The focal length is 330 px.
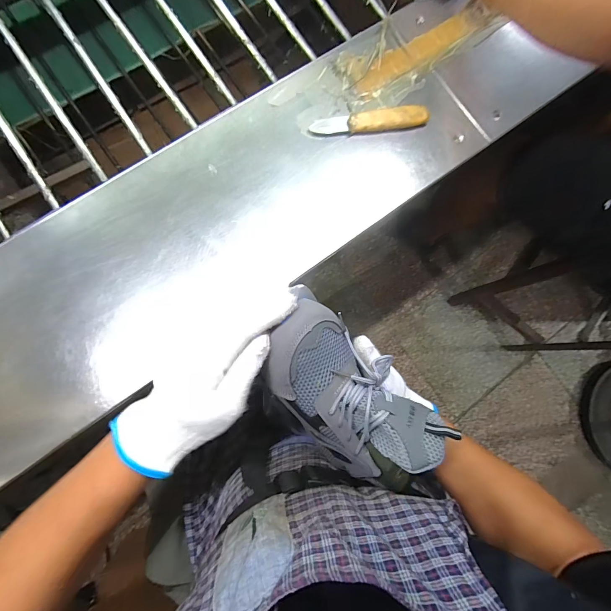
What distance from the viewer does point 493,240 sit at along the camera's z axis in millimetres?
1244

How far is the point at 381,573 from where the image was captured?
0.757 feet

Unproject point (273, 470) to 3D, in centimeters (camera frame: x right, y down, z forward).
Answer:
(-3.7, 19.5, 39.0)

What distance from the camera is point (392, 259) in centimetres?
118.5

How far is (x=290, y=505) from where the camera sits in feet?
1.06

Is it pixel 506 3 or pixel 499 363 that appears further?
pixel 499 363

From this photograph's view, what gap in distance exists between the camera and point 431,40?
0.48 metres

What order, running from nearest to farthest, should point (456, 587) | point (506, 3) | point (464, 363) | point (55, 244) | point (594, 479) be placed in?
point (456, 587) → point (55, 244) → point (506, 3) → point (464, 363) → point (594, 479)

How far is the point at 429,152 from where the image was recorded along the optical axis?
18.06 inches

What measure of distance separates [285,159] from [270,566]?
1.420ft

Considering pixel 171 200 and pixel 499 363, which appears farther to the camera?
pixel 499 363

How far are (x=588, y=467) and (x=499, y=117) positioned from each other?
1448 millimetres

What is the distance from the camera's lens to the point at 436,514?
0.29 meters

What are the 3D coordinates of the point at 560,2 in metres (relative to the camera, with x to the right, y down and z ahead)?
(0.299, -0.355, 0.386)

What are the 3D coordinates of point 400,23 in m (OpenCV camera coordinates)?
(0.138, -0.407, 0.476)

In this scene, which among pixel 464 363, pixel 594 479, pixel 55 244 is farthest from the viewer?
pixel 594 479

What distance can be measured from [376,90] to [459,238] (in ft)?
2.94

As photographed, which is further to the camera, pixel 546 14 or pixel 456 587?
pixel 546 14

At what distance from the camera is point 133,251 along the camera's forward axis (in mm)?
403

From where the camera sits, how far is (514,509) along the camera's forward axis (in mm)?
350

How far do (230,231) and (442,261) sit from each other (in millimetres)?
985

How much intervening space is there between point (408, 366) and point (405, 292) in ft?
0.86

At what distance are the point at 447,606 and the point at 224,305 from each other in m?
0.33
